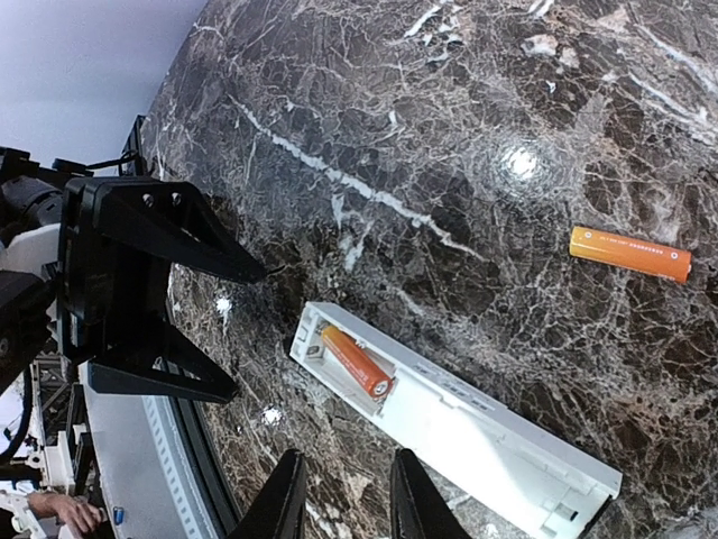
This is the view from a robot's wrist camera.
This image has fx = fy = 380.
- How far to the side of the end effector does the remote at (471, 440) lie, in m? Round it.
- 0.04 m to the right.
